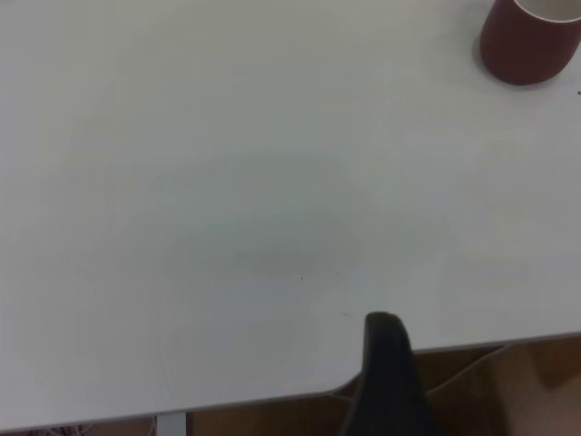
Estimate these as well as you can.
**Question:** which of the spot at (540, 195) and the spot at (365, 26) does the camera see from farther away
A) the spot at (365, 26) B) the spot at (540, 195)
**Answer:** A) the spot at (365, 26)

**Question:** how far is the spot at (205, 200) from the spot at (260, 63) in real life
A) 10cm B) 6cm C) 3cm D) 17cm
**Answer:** D) 17cm

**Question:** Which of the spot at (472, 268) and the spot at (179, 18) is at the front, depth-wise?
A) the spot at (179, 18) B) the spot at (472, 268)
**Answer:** B) the spot at (472, 268)

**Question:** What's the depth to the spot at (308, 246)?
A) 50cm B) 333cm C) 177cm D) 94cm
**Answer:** A) 50cm

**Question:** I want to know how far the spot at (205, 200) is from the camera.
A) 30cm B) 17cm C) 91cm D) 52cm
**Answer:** D) 52cm

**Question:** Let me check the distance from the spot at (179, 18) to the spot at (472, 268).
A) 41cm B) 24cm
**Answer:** A) 41cm

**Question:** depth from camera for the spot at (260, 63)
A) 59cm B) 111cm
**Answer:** A) 59cm

